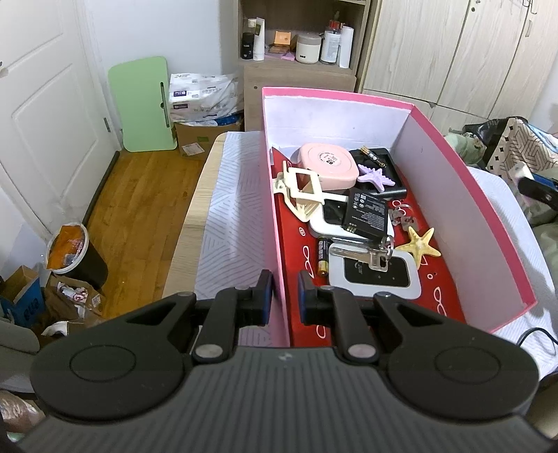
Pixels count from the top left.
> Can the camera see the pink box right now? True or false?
True.
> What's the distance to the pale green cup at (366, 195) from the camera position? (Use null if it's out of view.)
null
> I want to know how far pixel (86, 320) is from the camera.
70.3 centimetres.
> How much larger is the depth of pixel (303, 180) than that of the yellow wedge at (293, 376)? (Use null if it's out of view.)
null
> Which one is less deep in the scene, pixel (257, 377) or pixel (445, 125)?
Pixel (257, 377).
